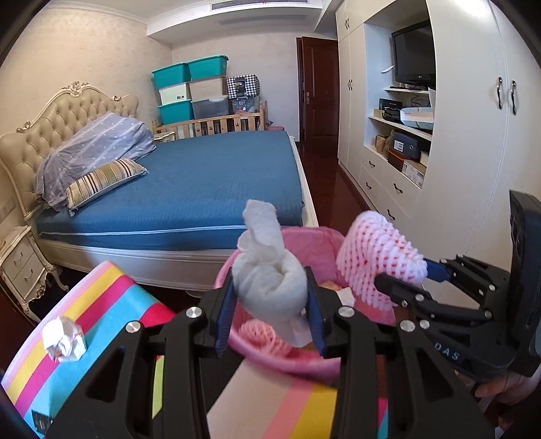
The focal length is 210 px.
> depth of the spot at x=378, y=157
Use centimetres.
about 146.8 cm
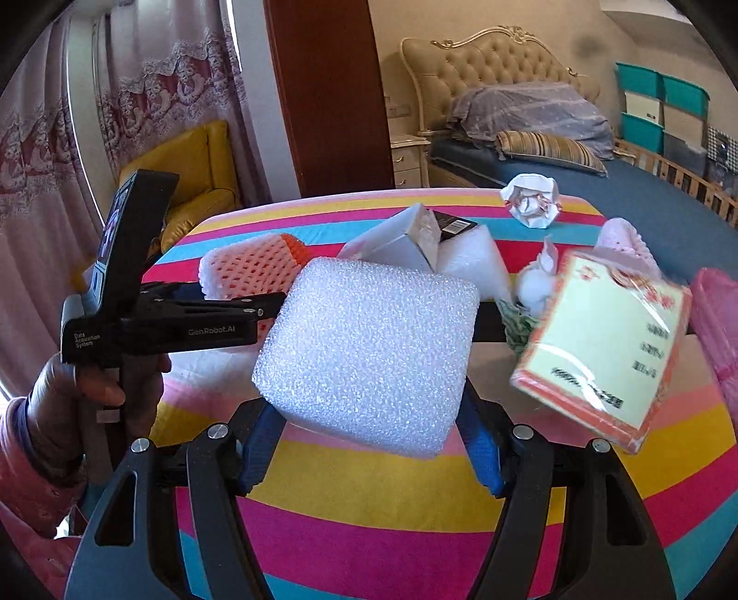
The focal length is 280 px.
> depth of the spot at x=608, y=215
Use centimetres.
about 62.5 cm
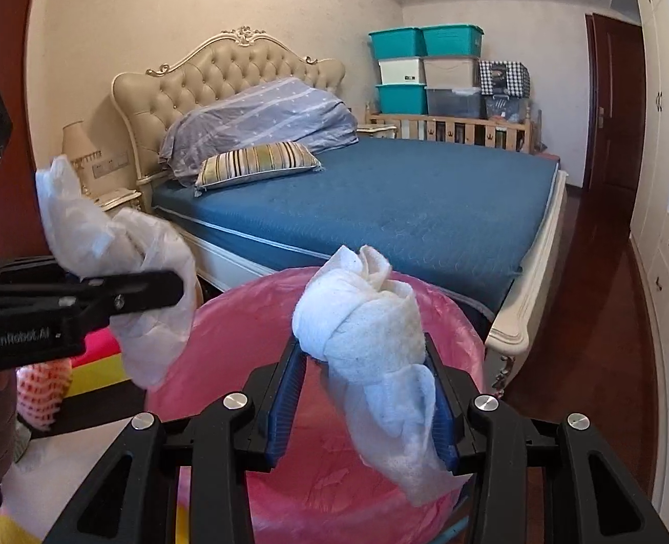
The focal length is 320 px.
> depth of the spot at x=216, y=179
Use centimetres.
about 123.0 cm
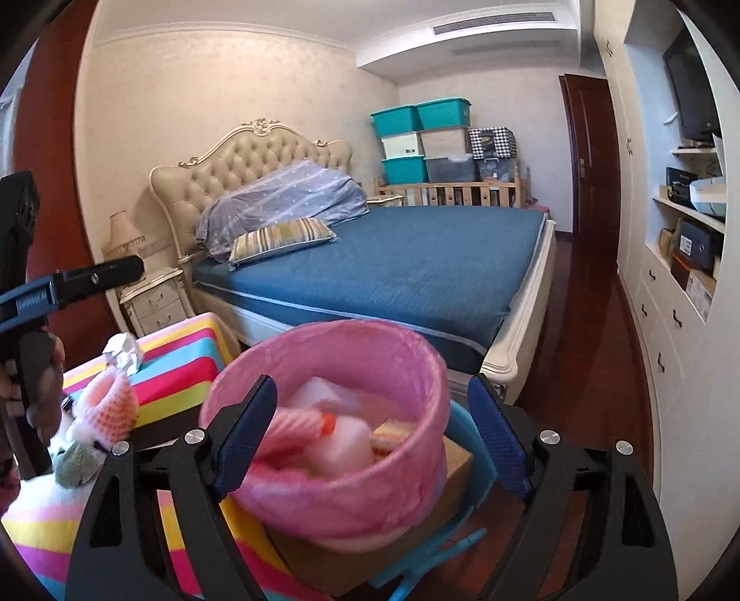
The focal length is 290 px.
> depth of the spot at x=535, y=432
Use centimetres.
about 7.4 cm
